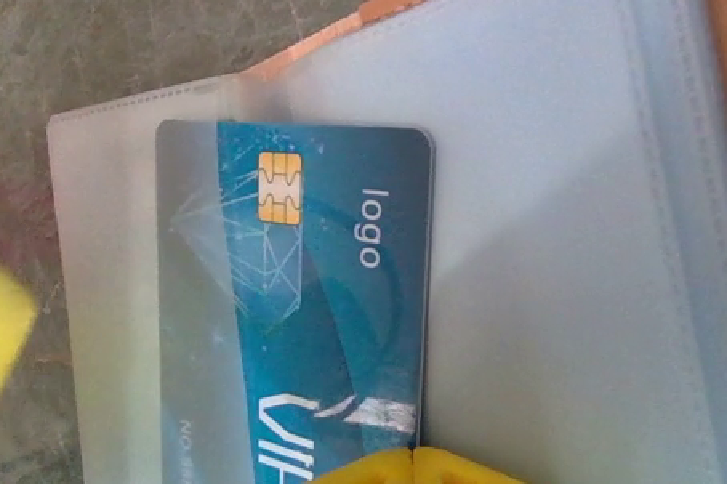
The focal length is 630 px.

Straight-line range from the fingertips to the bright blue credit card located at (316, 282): 3.3 centimetres.
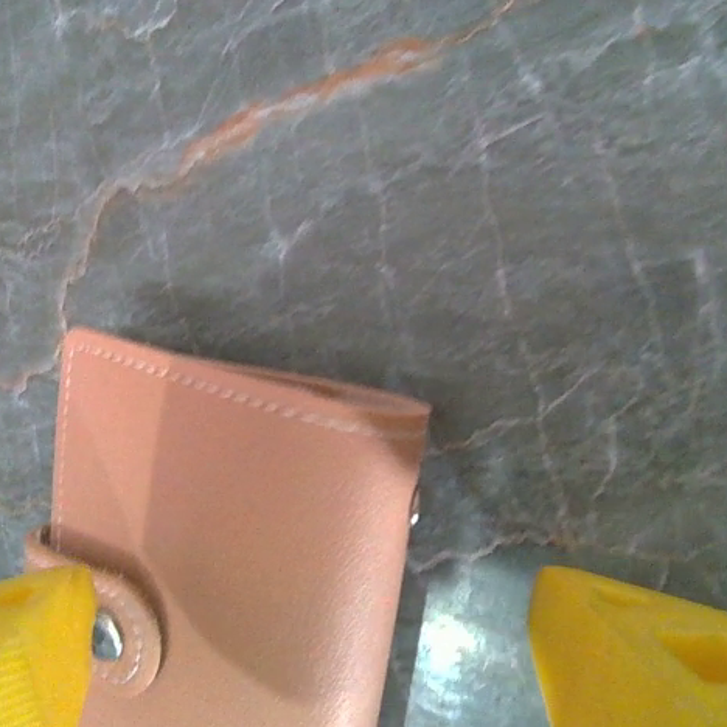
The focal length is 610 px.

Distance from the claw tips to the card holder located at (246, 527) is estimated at 1.5 centimetres.
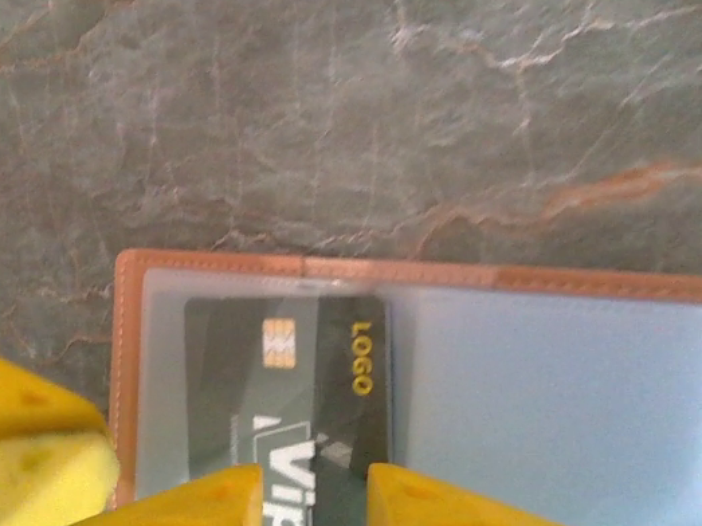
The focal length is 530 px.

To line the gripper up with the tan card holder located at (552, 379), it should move 4.6 centimetres to the right and 1.3 centimetres up.
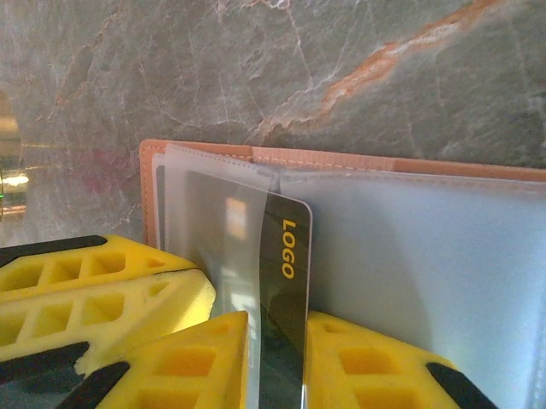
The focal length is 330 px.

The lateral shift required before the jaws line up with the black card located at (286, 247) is 0.2 centimetres to the right.
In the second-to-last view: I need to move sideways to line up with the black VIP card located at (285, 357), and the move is 0.8 centimetres to the left.
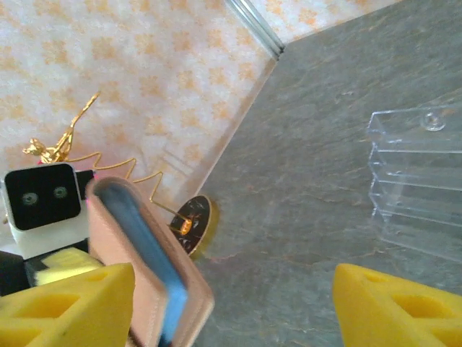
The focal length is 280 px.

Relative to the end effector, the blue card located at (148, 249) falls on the left.
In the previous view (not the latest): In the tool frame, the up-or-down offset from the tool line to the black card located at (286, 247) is 2.4 centimetres up.
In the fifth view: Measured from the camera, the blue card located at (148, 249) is 11.4 centimetres away.
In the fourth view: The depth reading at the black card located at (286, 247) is 8.6 centimetres.
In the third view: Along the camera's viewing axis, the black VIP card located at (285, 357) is 12.5 centimetres out.
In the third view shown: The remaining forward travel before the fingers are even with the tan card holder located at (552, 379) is 1.6 centimetres.
